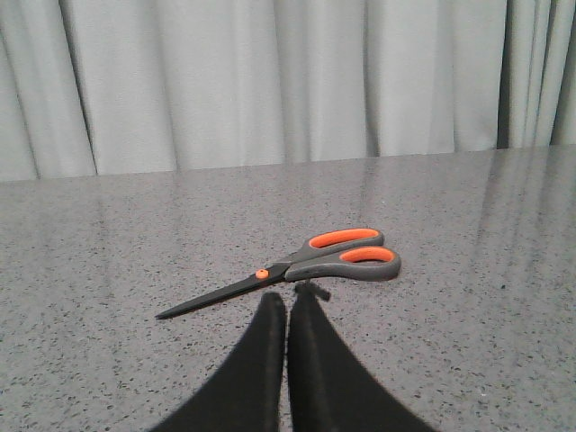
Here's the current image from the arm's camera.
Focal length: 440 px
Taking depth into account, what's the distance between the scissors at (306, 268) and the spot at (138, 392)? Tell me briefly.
My estimate is 150 mm.
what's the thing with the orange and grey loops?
a pair of scissors
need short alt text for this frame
Scissors with orange and grey handles lie on a speckled grey surface in front of a pale curtain.
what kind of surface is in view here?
grey speckled countertop or tabletop
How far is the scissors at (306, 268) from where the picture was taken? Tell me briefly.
It's roughly 340 mm from the lens.
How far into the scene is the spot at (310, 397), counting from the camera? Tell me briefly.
Close to 71 mm.
